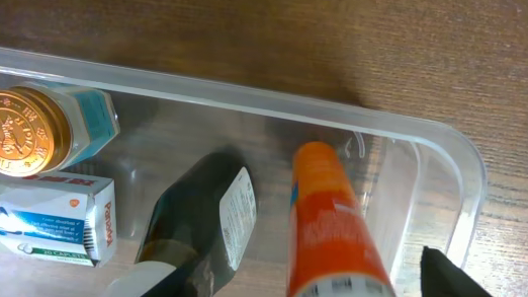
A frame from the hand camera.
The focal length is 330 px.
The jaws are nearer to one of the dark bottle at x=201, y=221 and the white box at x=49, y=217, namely the dark bottle.
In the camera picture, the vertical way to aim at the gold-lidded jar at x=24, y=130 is up.
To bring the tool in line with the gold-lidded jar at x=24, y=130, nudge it left.
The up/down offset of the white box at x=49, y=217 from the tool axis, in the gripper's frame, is 34 mm down.
